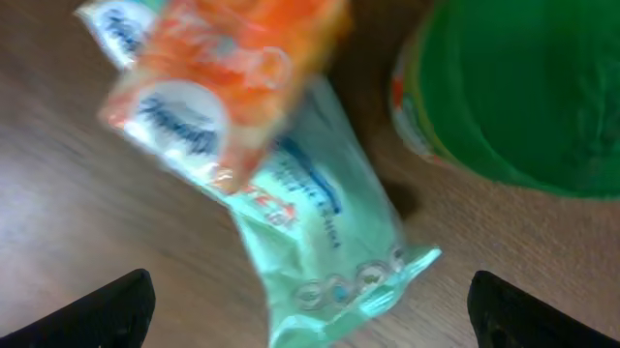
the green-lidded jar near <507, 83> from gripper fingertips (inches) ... 2.9
